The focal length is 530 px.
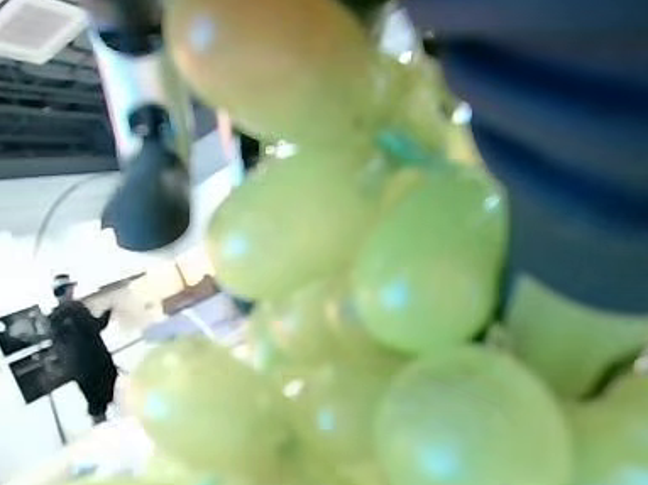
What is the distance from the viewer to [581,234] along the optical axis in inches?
2.29

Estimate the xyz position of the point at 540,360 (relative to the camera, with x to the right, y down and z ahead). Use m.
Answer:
(0.031, 0.017, 0.075)

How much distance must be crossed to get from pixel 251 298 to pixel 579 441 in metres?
0.06

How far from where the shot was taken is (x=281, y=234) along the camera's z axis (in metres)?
0.09

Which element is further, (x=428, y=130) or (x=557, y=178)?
(x=428, y=130)

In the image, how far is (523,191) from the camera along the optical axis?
0.06 meters

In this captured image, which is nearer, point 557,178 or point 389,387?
point 557,178

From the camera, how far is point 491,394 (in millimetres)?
74

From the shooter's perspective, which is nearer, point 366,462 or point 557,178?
point 557,178

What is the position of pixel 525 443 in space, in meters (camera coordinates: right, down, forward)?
(0.028, 0.028, 0.072)

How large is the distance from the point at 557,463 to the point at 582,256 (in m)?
0.03

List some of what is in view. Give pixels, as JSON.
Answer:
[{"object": "grapes", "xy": [418, 458]}]

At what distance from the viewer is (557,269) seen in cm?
6.4

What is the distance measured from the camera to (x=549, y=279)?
65 mm

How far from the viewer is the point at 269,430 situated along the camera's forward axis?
91mm

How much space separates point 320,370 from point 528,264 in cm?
4.2

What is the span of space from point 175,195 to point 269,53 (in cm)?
4.8

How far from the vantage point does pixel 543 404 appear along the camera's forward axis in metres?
0.07
